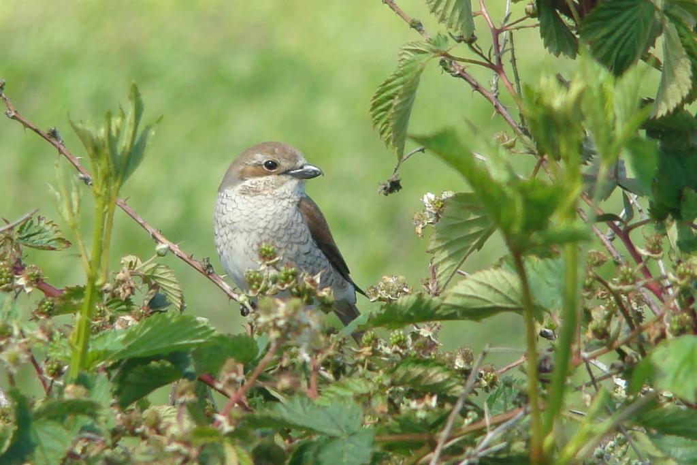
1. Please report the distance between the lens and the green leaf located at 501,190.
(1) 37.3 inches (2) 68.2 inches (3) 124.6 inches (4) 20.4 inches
4
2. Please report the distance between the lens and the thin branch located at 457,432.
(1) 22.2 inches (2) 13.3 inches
1
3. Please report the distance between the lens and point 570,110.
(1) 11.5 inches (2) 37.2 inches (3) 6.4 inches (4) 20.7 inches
4
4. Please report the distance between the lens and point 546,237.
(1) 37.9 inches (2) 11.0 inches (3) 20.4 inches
3
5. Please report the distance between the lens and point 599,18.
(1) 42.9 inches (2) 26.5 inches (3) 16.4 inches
2
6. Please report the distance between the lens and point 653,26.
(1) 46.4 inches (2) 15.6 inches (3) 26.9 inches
3
